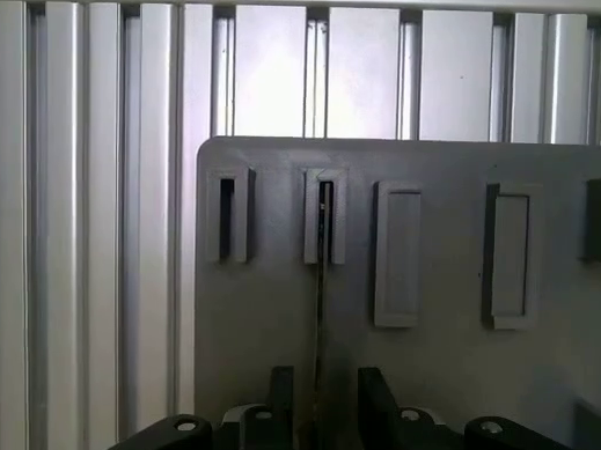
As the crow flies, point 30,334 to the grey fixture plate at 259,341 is 4.0 in.
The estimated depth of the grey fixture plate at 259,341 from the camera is 7.4 in.
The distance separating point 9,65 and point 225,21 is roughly 3.7 in.
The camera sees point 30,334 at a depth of 7.6 in.
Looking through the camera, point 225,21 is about 7.8 in away.
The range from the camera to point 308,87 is 7.8 in.
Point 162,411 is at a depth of 7.6 in.
